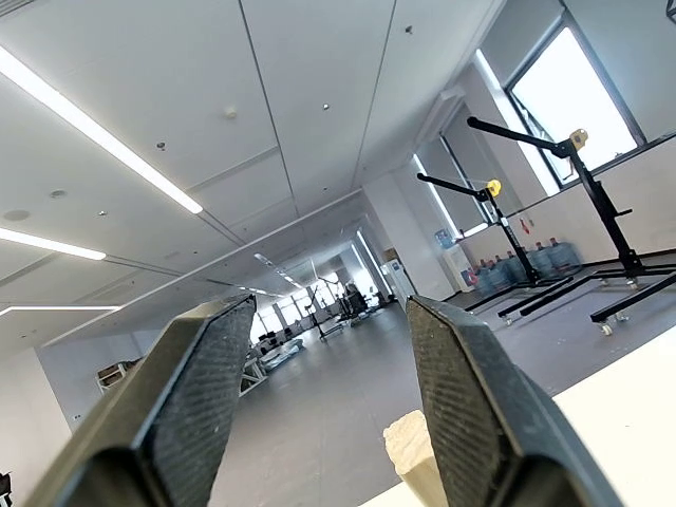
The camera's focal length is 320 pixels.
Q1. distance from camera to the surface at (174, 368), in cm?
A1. Approximately 6.1 cm.

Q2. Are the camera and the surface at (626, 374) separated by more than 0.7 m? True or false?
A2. False.

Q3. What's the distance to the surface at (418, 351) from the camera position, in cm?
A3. Approximately 9.0 cm.

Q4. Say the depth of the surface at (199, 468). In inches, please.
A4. Approximately 2.7 in.

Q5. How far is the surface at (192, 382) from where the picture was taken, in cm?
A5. Approximately 6.3 cm.

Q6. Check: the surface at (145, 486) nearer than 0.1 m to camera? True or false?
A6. True.

